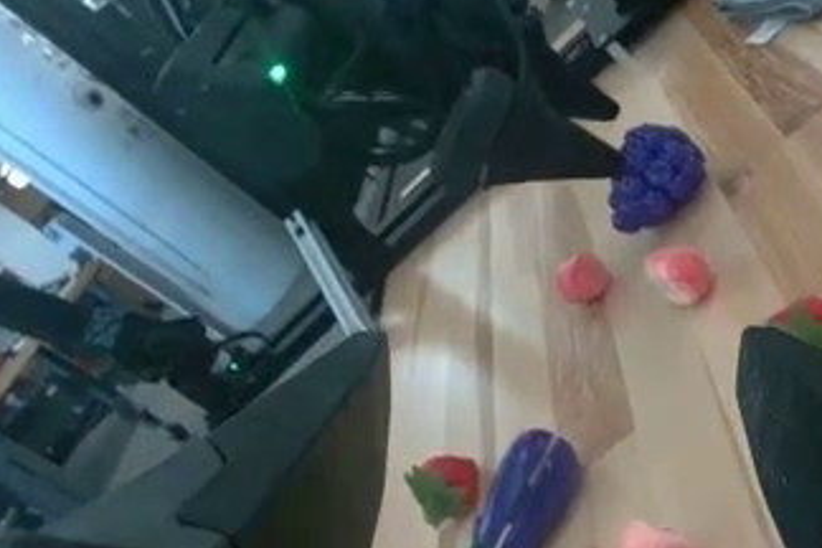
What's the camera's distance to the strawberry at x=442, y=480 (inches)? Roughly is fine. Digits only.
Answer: 17
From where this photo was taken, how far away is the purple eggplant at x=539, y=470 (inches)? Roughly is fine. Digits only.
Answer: 15
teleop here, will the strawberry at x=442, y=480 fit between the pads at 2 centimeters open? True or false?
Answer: false
